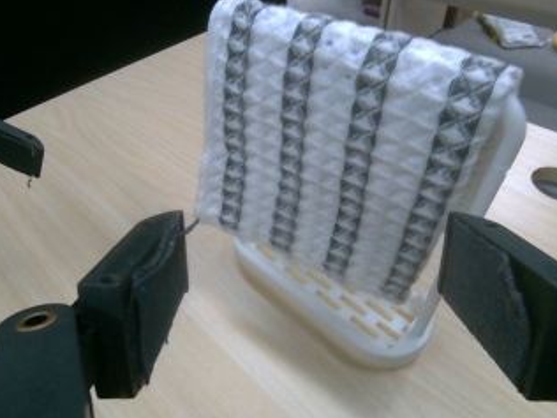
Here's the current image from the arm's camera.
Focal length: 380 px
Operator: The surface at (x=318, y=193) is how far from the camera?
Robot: roughly 0.200 metres
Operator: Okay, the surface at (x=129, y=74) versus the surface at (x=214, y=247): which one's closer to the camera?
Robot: the surface at (x=214, y=247)
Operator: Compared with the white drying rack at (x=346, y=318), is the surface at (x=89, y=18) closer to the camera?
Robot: no
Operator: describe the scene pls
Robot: A white cloth with dark grey stripes hangs over a white plastic stand on a light wood table. Dark gripper fingers come in from the left and right edges. The background has a dark area at upper left and a grey surface with a small packet on it at upper right.
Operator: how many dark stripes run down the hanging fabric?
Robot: There are four dark stripes.
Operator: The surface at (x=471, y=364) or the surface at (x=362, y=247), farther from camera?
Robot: the surface at (x=471, y=364)
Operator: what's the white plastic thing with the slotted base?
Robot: A small rack or stand
